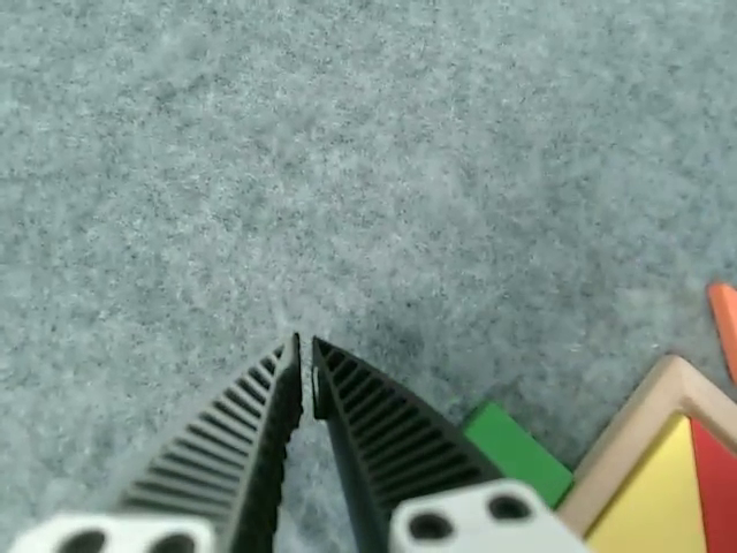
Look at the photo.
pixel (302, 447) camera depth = 168 mm.
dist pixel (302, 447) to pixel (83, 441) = 67 mm.
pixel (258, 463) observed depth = 86 mm.
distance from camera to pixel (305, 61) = 198 mm.
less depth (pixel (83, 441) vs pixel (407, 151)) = Pixel (83, 441).
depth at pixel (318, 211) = 185 mm.
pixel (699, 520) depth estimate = 164 mm.
